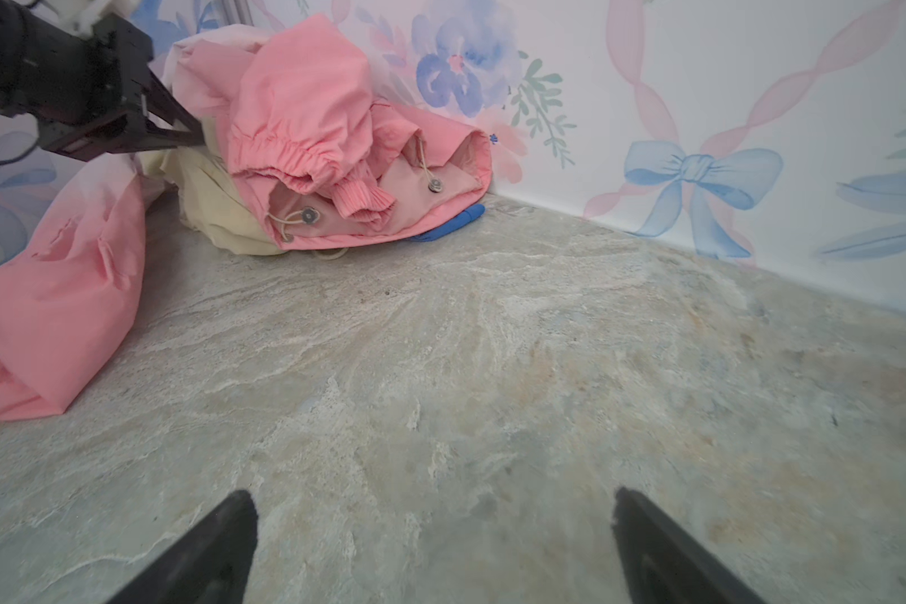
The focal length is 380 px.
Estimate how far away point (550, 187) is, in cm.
51.3
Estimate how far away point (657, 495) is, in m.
0.259
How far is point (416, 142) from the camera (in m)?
0.437
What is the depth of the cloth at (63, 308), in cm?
31.4
